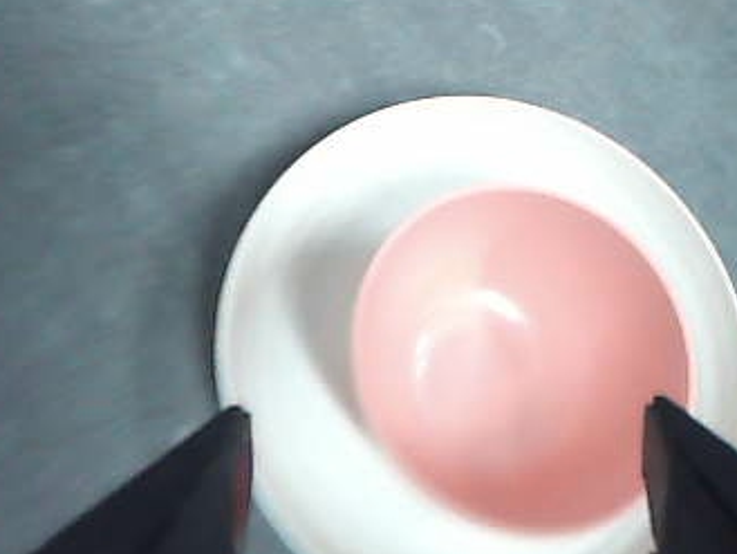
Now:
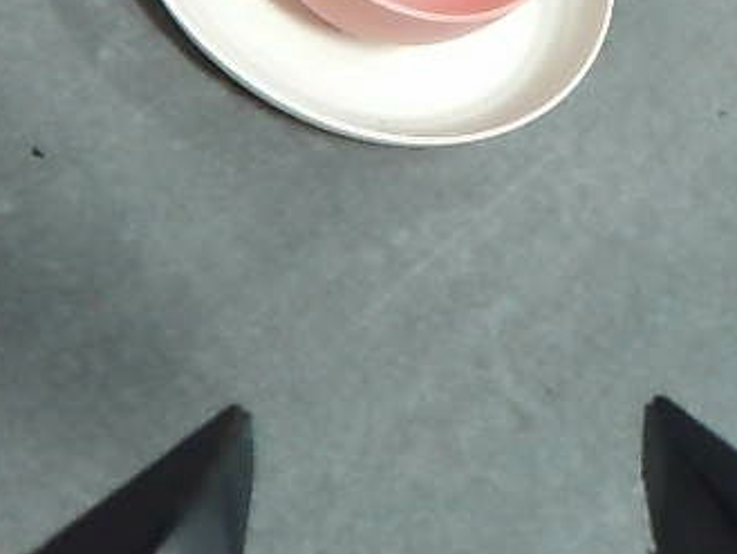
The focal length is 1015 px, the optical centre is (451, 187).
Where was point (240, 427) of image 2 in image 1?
on the gripper
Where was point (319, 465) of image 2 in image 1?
out of view
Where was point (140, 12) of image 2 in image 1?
hidden
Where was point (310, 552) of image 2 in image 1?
out of view
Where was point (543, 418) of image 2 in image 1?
out of view
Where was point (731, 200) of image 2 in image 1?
out of view
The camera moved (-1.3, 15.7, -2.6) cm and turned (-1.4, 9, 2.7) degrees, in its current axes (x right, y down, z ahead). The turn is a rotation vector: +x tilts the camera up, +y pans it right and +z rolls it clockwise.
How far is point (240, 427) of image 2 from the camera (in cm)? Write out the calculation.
Match in image 1: it moves with the camera, so can't triangulate
Depth by eye ≈ 11.8 cm
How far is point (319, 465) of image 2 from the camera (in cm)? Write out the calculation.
Match in image 1: out of view, so can't triangulate
Depth by eye ≈ 32.8 cm
